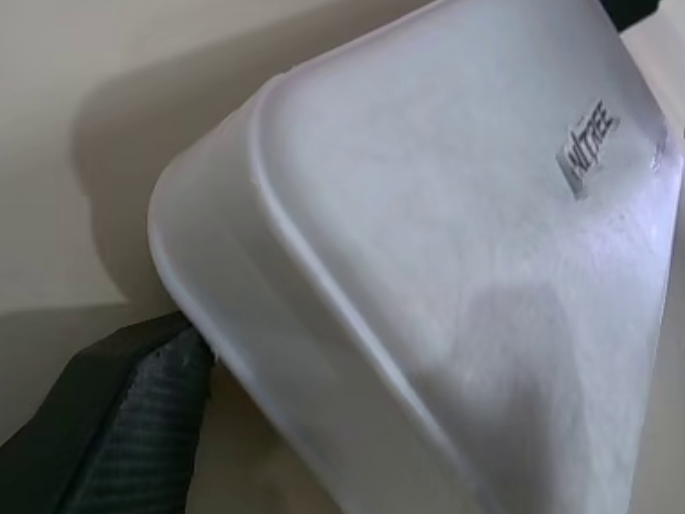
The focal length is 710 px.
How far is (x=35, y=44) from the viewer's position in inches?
3.88

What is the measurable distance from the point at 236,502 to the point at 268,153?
46 mm

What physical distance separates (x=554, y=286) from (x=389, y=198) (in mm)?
37

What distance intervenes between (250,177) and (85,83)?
0.04m

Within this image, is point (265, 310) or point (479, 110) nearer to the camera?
point (265, 310)

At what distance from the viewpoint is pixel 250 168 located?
0.255 ft

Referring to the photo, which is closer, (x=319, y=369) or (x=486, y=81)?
(x=319, y=369)

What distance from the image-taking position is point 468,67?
4.80 inches

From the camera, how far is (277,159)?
79 millimetres

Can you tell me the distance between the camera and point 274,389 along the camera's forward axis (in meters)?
0.09

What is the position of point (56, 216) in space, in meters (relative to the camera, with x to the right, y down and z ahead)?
(-0.036, -0.005, 0.092)

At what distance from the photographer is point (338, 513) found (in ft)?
0.34

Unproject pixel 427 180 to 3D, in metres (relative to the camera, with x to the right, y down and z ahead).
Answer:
(0.012, -0.010, 0.097)

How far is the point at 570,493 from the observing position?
0.09 meters

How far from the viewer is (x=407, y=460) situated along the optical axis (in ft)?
0.27

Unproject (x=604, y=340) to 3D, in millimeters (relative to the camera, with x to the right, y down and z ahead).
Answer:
(44, 14, 115)

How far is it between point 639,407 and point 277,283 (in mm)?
69

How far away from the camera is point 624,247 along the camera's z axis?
0.14 metres

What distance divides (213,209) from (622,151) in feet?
0.37

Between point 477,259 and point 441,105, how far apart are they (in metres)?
0.03

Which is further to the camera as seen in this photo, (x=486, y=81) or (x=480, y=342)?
(x=486, y=81)
